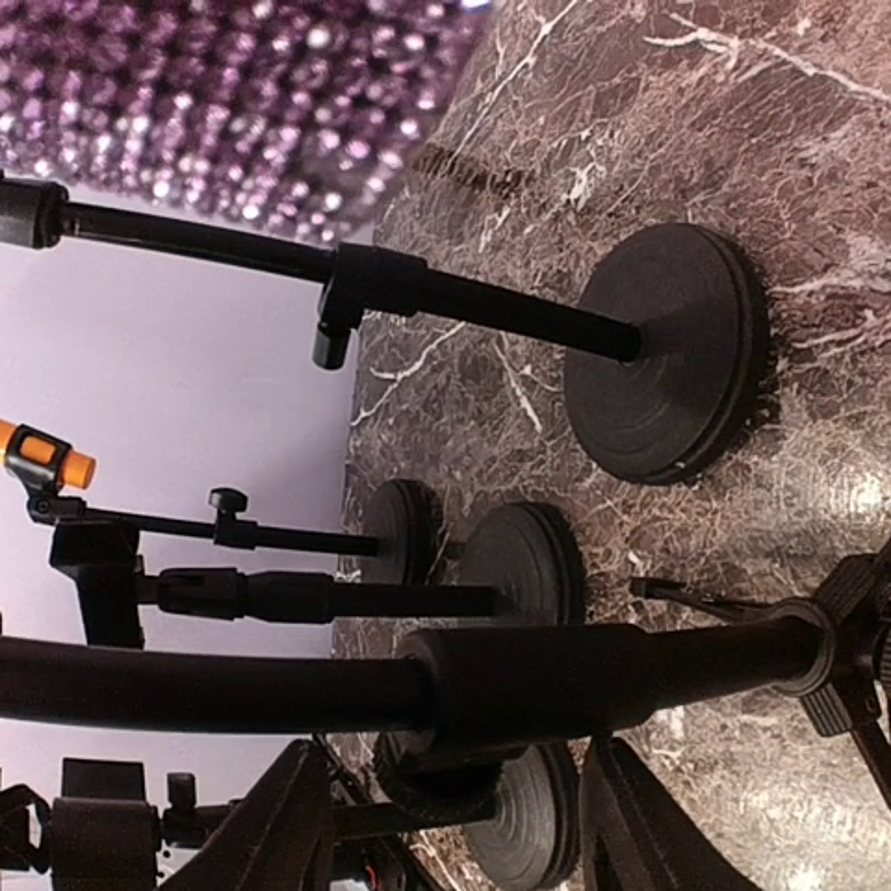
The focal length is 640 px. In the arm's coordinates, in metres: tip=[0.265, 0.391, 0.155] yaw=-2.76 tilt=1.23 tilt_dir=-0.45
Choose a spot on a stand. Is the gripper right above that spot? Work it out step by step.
Stand: at (667, 325)
Where the gripper would land: (456, 769)
Gap right in the image ≈ -0.056 m (measured in the arm's xy plane; from this camera angle, the point appears right of the landing spot)
Gap up in the image ≈ 0.141 m
Image right, in the arm's axes = (cos(yaw), sin(yaw)) = (cos(-2.76), sin(-2.76)) = (-0.928, -0.372)
Image up, in the arm's axes = (-sin(yaw), cos(yaw)) = (0.372, -0.928)
Move = gap right × image right + gap up × image up = -0.056 × (-0.928, -0.372) + 0.141 × (0.372, -0.928) = (0.104, -0.110) m
New position = tip + move = (0.265, 0.391) + (0.104, -0.110) = (0.369, 0.281) m
Length of the move = √(0.104² + (-0.110)²) = 0.151 m
Lined up (within 0.02 m)? 0.151 ≥ 0.02, so no
